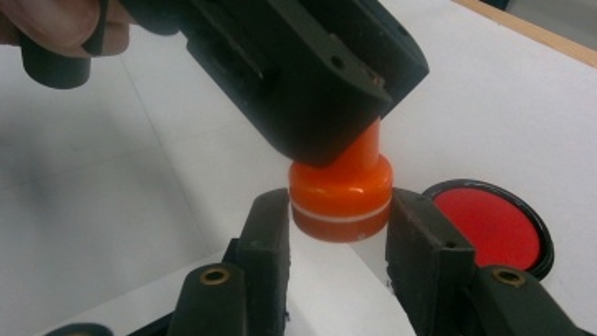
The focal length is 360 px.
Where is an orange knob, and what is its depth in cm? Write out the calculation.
Pixel: (339, 192)
Opposite edges: (292, 198), (391, 174)
Span in pixels = sqrt((391 - 292)^2 + (198 - 174)^2) = 102 px
Real span ≈ 2.2 cm
Distance = focal length * real span / span in pixels = 360 * 2.2 / 102 = 7.8 cm
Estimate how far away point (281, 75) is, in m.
0.07
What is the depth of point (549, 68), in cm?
33.1
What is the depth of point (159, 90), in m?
0.27
